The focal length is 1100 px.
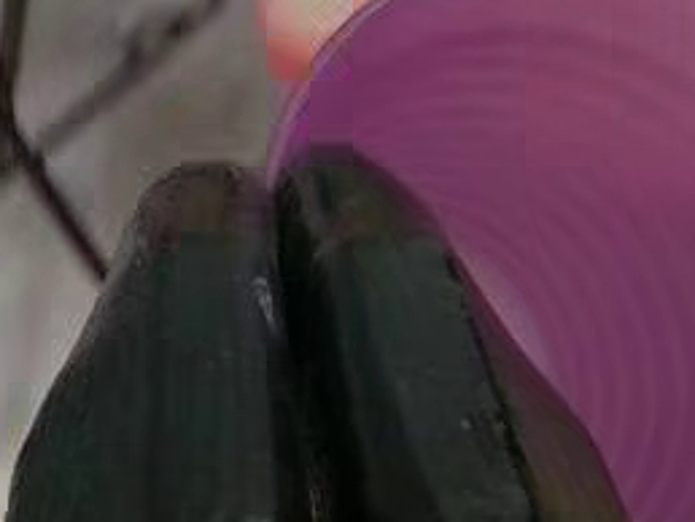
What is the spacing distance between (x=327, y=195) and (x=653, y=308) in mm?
74

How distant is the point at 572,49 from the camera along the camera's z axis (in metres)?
0.133

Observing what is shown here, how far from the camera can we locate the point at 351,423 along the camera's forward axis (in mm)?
67

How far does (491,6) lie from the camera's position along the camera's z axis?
0.415ft

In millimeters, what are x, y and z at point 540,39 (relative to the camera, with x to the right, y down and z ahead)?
(23, -27, 132)

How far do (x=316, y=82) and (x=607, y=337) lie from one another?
0.199 feet

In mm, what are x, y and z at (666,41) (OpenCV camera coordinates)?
(36, -25, 129)

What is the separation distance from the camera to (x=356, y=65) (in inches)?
4.75

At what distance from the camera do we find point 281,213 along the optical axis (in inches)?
3.50

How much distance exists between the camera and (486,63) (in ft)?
0.440

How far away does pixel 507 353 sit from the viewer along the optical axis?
0.071 metres

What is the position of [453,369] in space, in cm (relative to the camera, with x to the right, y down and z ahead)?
(0.6, 0.6, 6.8)

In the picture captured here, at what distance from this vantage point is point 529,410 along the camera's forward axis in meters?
0.067

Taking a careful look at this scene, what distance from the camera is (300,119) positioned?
11.2 cm
